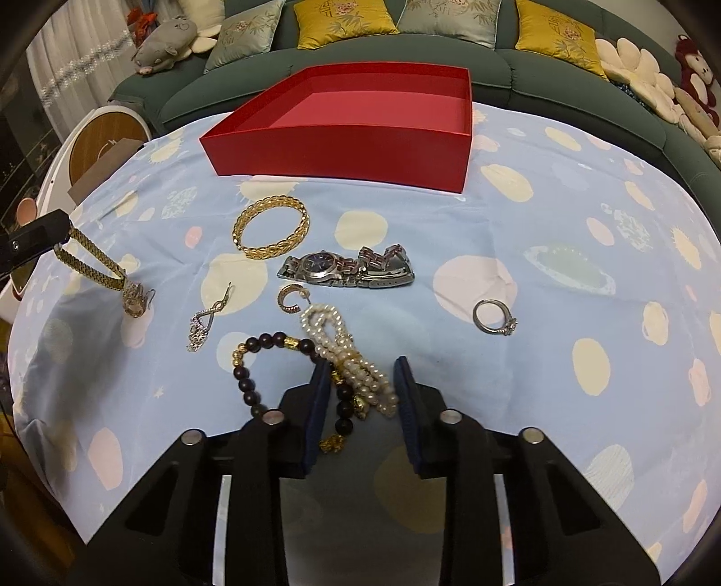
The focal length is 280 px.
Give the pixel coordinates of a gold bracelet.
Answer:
(271, 226)

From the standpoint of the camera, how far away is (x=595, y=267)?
0.141 m

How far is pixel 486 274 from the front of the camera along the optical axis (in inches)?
5.84

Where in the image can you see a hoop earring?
(291,298)

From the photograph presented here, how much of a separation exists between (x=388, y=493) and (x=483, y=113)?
38.0cm

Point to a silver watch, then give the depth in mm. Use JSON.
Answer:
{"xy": [347, 267], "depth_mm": 158}

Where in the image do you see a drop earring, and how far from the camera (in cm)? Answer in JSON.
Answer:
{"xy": [205, 322], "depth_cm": 15.3}

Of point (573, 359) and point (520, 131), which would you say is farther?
point (520, 131)

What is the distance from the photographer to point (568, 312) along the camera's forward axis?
0.128m

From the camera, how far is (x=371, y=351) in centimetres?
13.4

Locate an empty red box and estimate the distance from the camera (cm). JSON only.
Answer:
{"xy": [343, 144], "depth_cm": 18.1}

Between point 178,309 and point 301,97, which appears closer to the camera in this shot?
point 178,309

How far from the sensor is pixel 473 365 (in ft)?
0.403

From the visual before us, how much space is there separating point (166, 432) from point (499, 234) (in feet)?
0.786

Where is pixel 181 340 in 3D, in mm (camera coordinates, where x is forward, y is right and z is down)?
(148, -114, 30)

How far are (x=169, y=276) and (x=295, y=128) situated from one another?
0.488 feet

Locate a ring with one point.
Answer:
(495,318)

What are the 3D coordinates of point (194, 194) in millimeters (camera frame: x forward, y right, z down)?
(236, -171, -102)

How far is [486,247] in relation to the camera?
15.8 centimetres

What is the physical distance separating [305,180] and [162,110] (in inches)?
50.64

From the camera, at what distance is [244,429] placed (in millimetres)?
69

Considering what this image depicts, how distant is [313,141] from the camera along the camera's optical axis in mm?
185

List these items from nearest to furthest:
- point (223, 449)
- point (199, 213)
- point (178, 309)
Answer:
point (223, 449) → point (178, 309) → point (199, 213)
